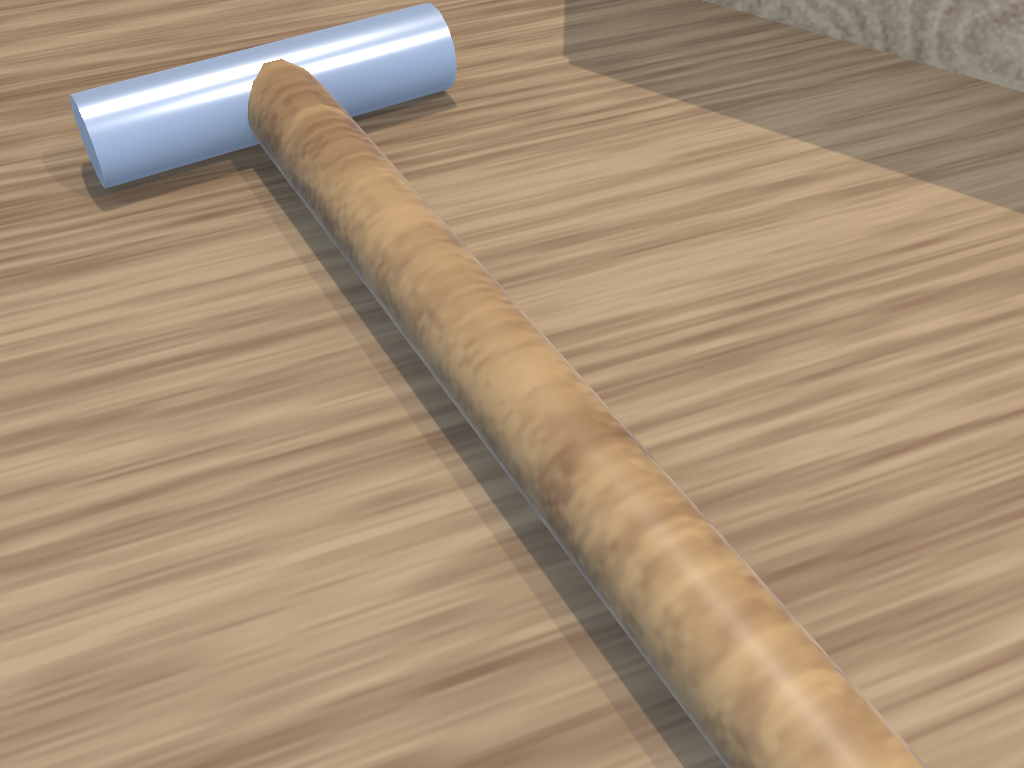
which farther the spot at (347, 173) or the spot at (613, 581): The spot at (347, 173).
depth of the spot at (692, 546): 19.0 centimeters.
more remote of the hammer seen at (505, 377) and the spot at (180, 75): The spot at (180, 75).
